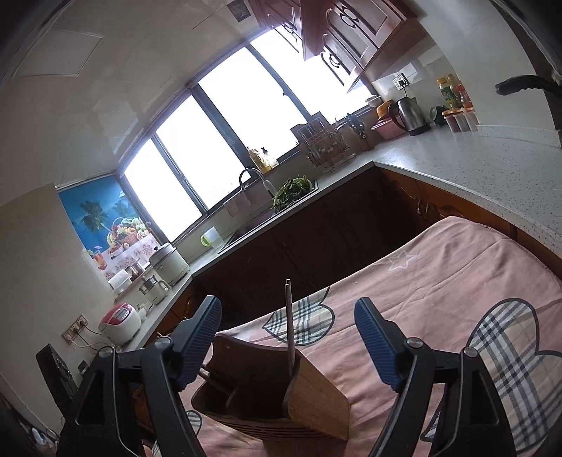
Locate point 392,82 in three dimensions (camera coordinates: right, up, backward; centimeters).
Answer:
(75.6, 113.1, -108.9)

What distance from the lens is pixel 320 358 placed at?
319 mm

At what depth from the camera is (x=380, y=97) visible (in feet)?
4.673

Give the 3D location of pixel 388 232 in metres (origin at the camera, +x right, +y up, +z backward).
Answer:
(0.604, 0.051, -1.176)

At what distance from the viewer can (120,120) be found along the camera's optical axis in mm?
1261

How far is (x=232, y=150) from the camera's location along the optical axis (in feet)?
5.914

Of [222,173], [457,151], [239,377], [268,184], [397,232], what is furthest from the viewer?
[222,173]

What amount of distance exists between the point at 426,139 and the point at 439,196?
0.473 m

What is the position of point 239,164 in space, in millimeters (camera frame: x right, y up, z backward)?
(-425, 700, -1868)

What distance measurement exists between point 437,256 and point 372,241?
0.926 m

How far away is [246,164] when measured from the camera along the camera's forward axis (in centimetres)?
184.3

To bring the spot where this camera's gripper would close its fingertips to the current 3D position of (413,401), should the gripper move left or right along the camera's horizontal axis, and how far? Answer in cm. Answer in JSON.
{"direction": "right", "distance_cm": 3.9}

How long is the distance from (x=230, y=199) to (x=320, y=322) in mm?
1573

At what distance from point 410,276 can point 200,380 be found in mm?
528

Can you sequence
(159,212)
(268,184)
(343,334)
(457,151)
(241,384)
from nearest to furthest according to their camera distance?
(241,384) → (343,334) → (457,151) → (268,184) → (159,212)

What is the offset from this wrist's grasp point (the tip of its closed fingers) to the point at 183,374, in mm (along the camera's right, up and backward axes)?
(-42, -16, 62)

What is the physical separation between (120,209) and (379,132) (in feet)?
8.336

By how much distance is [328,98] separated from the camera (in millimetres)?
1531

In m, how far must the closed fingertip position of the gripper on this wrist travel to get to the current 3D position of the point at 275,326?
0.379

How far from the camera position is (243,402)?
172 mm

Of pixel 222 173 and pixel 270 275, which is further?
pixel 222 173

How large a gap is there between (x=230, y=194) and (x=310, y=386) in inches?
76.36

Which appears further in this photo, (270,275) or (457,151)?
(270,275)

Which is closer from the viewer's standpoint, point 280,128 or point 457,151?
point 457,151

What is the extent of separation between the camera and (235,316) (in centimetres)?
156.8

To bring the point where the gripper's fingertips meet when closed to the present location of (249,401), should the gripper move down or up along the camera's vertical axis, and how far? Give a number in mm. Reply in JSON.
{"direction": "down", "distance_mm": 127}

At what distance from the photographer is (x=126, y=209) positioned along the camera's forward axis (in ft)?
6.263
